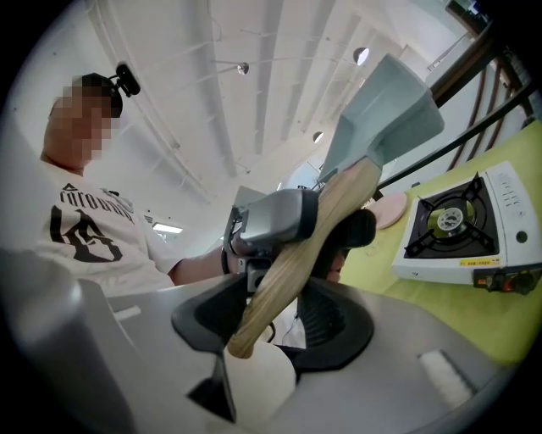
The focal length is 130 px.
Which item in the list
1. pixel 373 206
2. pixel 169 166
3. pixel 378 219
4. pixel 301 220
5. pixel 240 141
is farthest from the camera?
pixel 240 141

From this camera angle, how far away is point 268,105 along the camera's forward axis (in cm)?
306.3

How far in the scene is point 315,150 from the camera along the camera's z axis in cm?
549.0

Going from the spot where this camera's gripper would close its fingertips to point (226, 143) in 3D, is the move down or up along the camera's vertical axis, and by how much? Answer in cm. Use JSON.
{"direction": "up", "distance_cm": 194.6}

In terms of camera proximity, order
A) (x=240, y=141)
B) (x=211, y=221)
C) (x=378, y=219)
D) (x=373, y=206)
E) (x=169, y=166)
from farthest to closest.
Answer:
1. (x=211, y=221)
2. (x=240, y=141)
3. (x=169, y=166)
4. (x=373, y=206)
5. (x=378, y=219)

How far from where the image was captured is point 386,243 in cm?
39.4

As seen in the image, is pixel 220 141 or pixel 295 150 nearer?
pixel 220 141

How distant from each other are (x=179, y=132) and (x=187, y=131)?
0.553 feet

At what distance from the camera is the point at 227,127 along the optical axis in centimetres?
256.7

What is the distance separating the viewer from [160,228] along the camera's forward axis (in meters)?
2.357

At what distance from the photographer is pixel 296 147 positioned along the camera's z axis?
513.7cm

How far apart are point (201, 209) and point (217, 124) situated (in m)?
2.932

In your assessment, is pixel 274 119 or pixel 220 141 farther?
pixel 274 119

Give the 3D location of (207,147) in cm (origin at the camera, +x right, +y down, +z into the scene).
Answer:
(-167.5, -166.2, 283.2)

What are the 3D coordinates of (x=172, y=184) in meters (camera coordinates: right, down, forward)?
(-2.527, -0.725, 2.658)

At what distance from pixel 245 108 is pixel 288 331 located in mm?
4591

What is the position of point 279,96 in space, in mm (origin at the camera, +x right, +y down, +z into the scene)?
(172, -3488, 3022)

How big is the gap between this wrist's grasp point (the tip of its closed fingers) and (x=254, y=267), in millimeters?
43

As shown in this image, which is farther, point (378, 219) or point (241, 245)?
point (378, 219)

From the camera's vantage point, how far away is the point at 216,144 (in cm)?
296.0

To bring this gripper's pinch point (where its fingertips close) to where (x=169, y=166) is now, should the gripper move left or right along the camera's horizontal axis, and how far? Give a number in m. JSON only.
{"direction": "left", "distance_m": 2.314}

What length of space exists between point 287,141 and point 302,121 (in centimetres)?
107.2

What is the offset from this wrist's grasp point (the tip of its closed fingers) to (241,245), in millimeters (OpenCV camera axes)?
(-34, -12, 53)

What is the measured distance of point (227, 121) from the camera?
2456 millimetres

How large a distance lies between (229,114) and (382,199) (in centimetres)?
333.8

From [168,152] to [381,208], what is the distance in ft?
9.712

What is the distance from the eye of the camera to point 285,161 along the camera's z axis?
508.6cm
